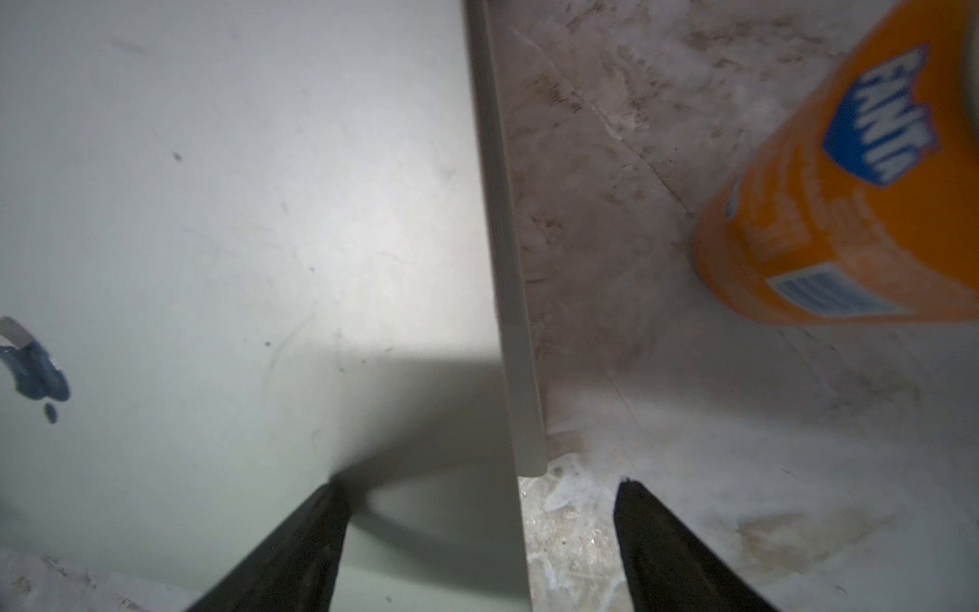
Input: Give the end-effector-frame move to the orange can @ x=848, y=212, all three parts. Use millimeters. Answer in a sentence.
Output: The three-part move needed to put the fingertips on the orange can @ x=848, y=212 is 73mm to the right, 72mm up and 7mm forward.
